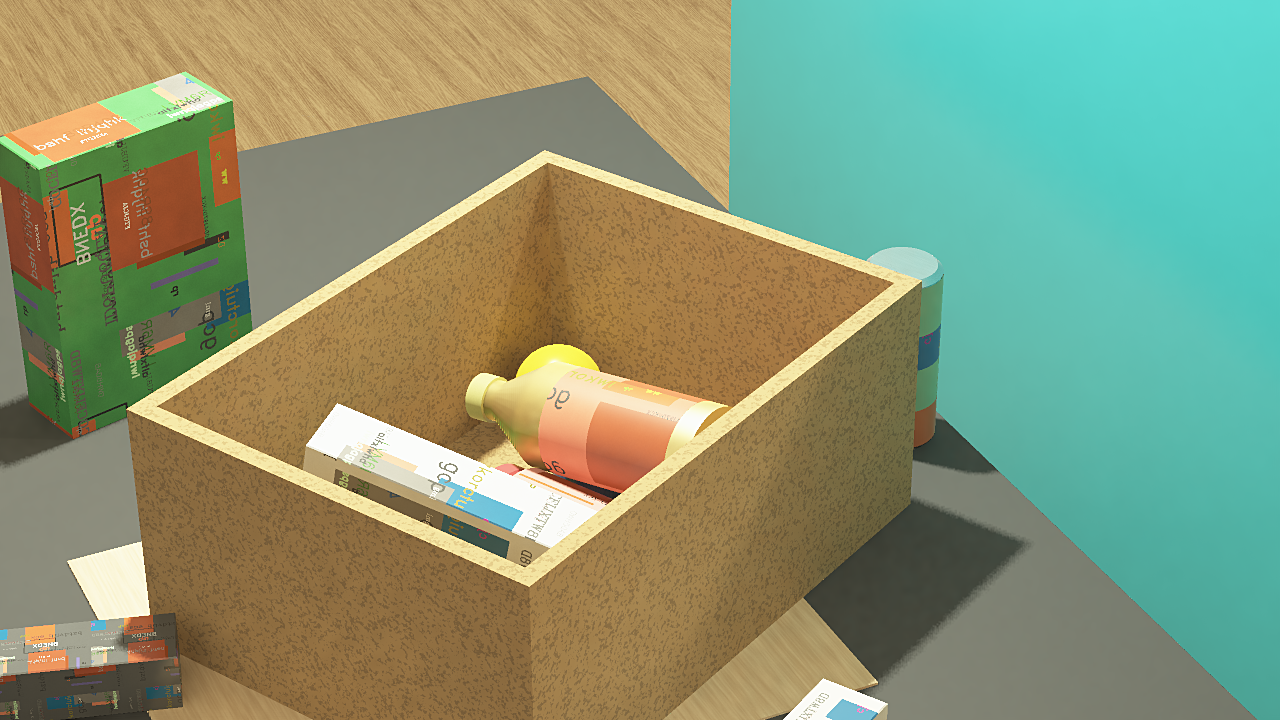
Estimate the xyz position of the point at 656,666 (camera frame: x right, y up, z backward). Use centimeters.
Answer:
(1.0, -17.9, -172.8)

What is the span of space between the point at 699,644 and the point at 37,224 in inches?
20.95

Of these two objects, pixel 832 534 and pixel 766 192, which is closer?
pixel 832 534

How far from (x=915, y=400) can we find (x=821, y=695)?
0.861 ft

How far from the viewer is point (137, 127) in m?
1.955

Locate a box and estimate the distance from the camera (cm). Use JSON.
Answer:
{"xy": [124, 247], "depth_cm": 198.0}

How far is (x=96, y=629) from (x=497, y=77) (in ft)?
7.597

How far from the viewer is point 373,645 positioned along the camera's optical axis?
1.689 metres

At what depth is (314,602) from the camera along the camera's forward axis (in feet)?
5.594

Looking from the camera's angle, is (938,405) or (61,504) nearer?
(61,504)

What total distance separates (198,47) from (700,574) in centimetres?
251.4

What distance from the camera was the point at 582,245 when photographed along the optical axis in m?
2.007

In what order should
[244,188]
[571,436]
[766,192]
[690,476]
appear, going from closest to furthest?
1. [690,476]
2. [571,436]
3. [244,188]
4. [766,192]

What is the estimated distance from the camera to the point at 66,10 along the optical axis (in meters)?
4.205

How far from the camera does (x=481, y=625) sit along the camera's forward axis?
1621mm

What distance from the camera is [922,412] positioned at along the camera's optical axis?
78.15 inches

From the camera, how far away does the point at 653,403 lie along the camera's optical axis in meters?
1.781

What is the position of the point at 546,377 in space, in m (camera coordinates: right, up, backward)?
(-0.058, -0.011, -1.826)
